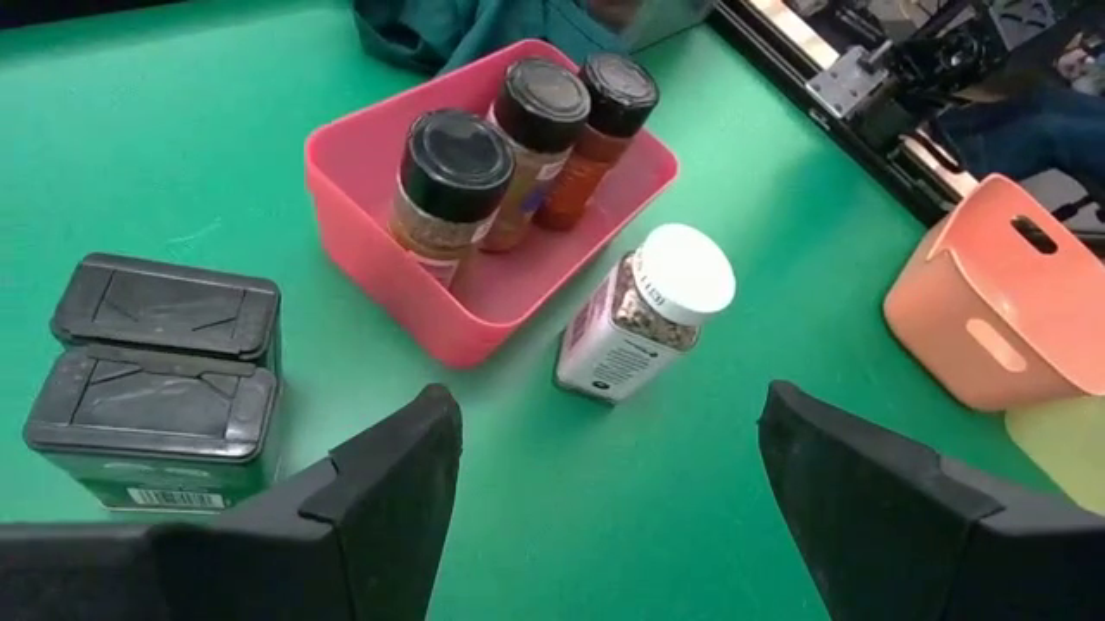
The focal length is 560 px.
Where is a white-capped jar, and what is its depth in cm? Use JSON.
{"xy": [665, 290], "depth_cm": 22.8}
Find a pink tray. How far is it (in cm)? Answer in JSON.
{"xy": [461, 321], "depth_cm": 24.2}
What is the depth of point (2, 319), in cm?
22.7
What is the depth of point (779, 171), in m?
0.51
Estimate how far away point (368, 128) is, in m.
0.27
